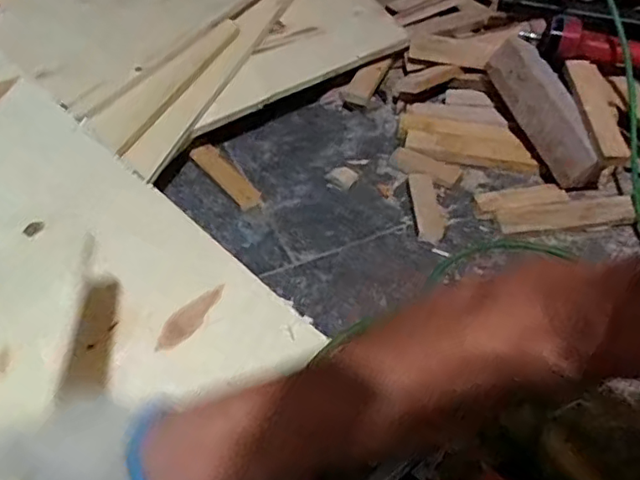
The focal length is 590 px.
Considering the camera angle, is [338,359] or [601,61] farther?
[601,61]

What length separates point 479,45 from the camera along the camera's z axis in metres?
0.961

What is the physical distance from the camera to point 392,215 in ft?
2.630

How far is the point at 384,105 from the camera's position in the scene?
0.967 metres

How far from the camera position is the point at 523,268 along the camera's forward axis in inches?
13.56

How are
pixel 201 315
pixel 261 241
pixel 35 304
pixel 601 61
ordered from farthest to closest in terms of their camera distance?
pixel 601 61, pixel 261 241, pixel 201 315, pixel 35 304

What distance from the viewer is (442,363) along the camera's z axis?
0.329 metres

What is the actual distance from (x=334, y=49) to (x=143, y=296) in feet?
1.677

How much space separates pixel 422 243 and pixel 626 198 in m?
0.287

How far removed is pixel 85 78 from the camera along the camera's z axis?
784 mm

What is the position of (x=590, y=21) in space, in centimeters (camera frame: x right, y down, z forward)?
(41.0, -33.2, 89.2)

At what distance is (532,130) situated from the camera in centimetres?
83.8

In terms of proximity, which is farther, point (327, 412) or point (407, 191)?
point (407, 191)

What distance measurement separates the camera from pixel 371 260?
0.751 metres

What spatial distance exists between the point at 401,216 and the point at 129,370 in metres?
0.403

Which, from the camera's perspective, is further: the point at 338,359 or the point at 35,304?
the point at 35,304

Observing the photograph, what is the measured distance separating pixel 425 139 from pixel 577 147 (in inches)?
8.45

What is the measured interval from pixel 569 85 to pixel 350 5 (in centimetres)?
36.4

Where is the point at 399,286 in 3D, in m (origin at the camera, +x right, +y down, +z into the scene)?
(0.098, 0.058, 0.728)

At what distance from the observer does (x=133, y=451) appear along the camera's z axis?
31.7 centimetres

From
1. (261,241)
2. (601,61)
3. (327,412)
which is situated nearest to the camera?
(327,412)

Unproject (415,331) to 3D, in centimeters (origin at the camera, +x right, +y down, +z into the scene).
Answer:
(5.7, 5.5, 35.2)

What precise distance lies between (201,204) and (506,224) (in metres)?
0.409
